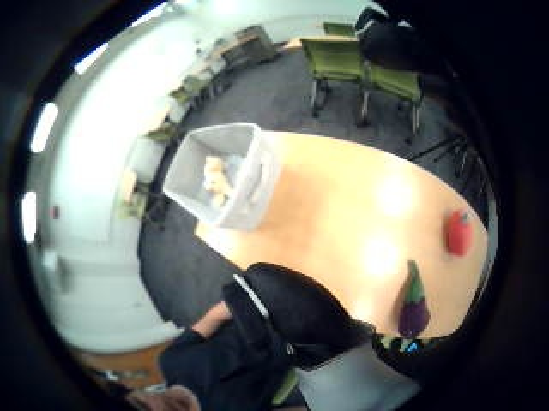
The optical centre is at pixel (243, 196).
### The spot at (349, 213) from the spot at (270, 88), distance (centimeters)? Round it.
211 cm

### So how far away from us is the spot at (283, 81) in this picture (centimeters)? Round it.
151 cm

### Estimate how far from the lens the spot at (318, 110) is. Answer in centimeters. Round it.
113 cm

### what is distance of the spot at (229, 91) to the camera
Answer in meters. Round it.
2.04 m

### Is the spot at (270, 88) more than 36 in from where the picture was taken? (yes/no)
yes

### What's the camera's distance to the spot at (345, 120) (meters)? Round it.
0.97 m

